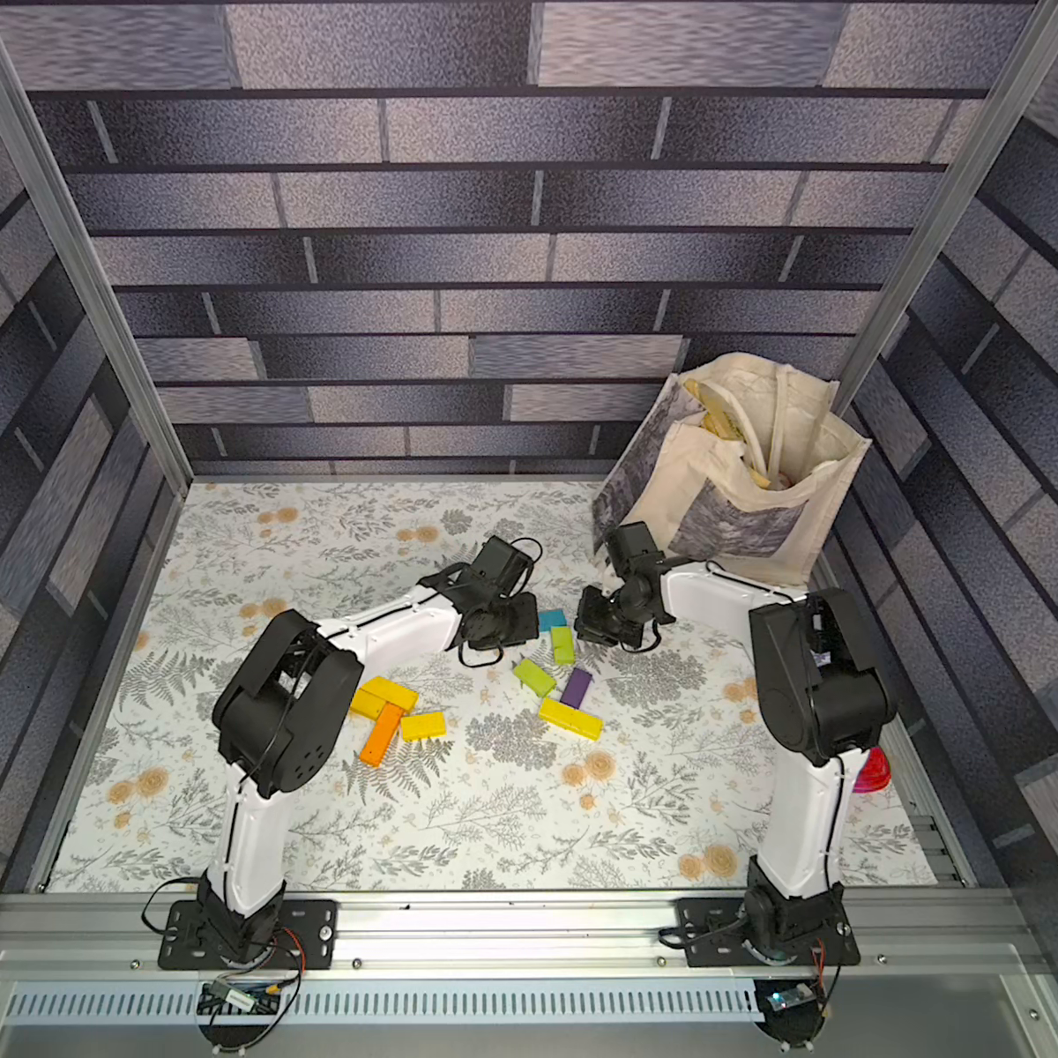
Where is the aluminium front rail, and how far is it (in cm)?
(526, 930), 77.4 cm
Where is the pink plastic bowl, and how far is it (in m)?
(875, 773), 0.772 m
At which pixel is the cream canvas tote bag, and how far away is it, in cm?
(726, 462), 88.9 cm
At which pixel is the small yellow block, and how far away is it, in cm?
(431, 725), 92.1 cm
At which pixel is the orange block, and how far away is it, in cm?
(373, 752), 89.0 cm
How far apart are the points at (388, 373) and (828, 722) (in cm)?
83.5
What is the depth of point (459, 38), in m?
0.75
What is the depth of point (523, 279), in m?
0.97
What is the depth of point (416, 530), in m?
1.16
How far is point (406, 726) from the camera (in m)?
0.93
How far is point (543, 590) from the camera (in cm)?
107.6
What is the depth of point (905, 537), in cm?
96.6
